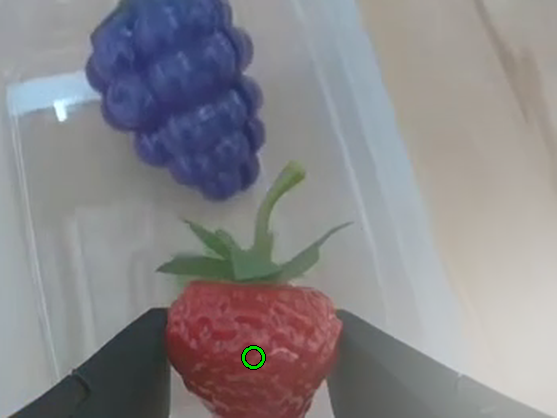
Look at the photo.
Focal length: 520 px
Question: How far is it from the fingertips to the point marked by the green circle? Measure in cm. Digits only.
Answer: 2

